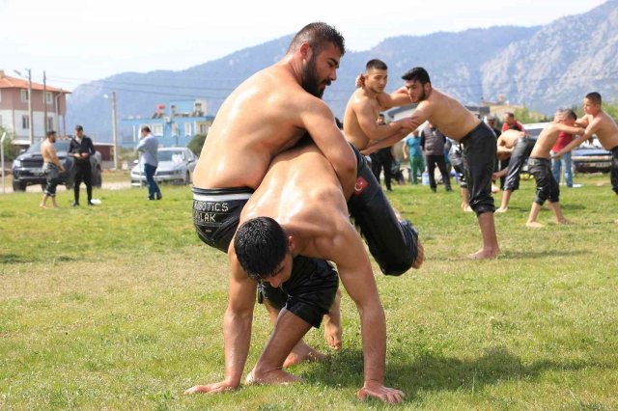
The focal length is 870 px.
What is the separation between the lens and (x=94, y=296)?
26.1 feet

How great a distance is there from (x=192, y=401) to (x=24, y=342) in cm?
208

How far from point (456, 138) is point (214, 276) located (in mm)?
3262

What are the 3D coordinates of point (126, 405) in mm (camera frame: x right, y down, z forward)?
(-918, 1011, 4402)

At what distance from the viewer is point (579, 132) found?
46.1 ft

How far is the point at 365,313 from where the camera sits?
175 inches

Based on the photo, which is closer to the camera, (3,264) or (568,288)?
(568,288)

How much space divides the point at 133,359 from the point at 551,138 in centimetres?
950

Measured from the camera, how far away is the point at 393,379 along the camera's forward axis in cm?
477

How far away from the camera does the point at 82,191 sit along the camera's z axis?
26859 millimetres

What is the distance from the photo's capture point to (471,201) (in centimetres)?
1001

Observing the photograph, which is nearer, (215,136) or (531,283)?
(215,136)

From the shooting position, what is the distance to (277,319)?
487cm

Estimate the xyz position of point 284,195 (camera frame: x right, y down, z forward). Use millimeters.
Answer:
(-127, -52, 4516)

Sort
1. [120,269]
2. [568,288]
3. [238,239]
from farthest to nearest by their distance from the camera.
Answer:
[120,269] → [568,288] → [238,239]

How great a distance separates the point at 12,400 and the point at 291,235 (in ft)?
5.62

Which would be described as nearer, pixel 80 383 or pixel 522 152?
pixel 80 383

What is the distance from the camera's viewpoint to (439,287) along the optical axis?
763 centimetres

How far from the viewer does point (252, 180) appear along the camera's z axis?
4863 millimetres

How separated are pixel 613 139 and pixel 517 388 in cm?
1019

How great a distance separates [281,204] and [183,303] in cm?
317

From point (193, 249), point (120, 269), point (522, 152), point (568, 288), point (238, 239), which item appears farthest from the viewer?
point (522, 152)

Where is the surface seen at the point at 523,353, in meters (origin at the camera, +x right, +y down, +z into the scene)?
(1.29, 0.89, 5.24)
